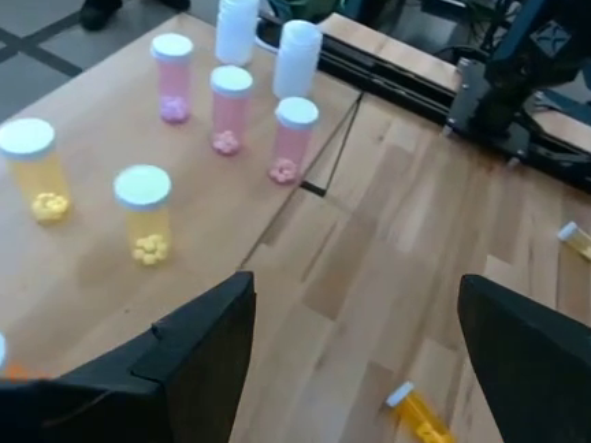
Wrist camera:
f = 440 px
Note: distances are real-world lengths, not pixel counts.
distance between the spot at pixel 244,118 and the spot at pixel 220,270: 0.11 meters
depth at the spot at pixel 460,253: 0.51 meters
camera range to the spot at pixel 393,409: 0.38 meters
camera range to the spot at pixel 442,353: 0.43 meters
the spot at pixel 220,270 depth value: 0.27 meters
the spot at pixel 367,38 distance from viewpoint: 0.76 meters
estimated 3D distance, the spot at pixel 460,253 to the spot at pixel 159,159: 0.35 meters
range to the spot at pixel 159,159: 0.32 meters
